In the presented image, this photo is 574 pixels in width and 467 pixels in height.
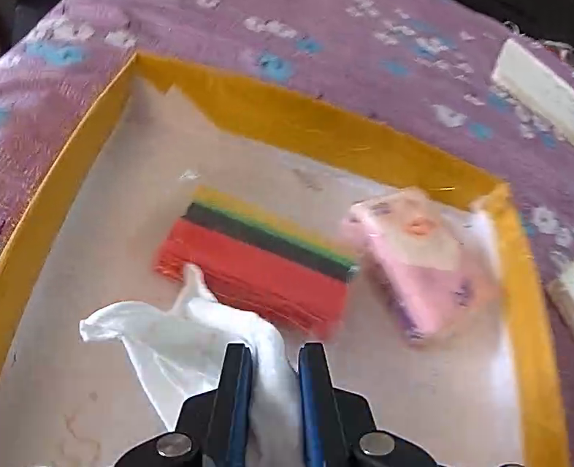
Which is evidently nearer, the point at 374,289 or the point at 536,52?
the point at 374,289

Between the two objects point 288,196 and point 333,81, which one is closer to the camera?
point 288,196

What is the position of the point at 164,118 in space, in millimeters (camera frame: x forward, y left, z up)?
(234, 67, 63)

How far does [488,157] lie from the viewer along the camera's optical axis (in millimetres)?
340

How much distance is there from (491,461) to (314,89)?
0.843ft

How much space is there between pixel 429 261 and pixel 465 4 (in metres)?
1.446

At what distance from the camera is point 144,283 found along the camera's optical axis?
0.183 m

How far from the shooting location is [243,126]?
243 mm

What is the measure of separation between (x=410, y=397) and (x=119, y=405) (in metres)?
0.128

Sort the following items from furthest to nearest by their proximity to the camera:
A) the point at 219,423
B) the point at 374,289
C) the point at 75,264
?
the point at 374,289 > the point at 75,264 > the point at 219,423

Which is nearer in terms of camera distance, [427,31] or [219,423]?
[219,423]

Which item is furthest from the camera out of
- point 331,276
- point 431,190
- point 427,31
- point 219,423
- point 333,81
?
point 427,31

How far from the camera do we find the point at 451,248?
8.88 inches

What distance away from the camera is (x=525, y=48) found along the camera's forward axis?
1.920 ft

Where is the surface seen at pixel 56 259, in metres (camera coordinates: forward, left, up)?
(0.170, 0.096, -0.011)

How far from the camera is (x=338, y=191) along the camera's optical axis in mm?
256

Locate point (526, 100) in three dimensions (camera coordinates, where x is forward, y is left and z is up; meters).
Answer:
(0.467, -0.288, 0.159)

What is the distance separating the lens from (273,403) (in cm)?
10.4

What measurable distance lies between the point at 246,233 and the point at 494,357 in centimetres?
14.8

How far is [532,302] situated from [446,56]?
0.347 m

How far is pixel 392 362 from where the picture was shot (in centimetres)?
20.2

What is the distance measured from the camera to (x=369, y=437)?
78 millimetres

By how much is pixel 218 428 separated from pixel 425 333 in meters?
0.143
